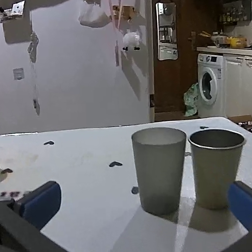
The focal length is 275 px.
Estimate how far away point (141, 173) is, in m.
0.366
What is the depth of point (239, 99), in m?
2.481
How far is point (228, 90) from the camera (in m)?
2.663
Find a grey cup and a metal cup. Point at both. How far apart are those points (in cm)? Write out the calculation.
Grey cup: at (158, 169), depth: about 35.2 cm
Metal cup: at (216, 168), depth: about 35.3 cm
Gap across the image: about 7.6 cm
Depth gap = 35.3 - 35.2 = 0.1 cm
Straight-line distance = sqrt(gap across the image^2 + depth gap^2) = sqrt(7.6^2 + 0.1^2) = 7.6 cm
